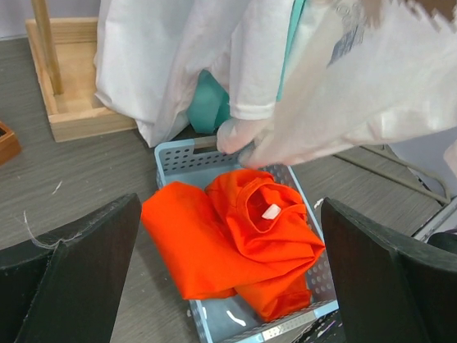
Operator: Estimate how much forward motion is left before the fingertips draw level with the basket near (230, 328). (in mm)
Robot: 28 millimeters
